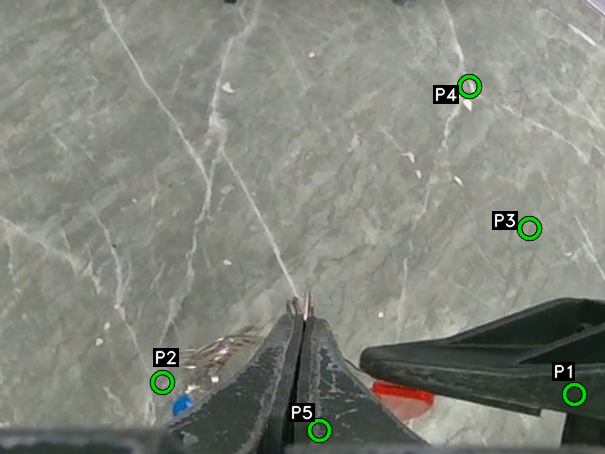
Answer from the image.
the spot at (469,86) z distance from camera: 50.4 centimetres
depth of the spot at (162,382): 36.3 centimetres
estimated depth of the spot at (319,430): 7.8 centimetres
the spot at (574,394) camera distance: 13.6 centimetres
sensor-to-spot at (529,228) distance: 45.3 centimetres
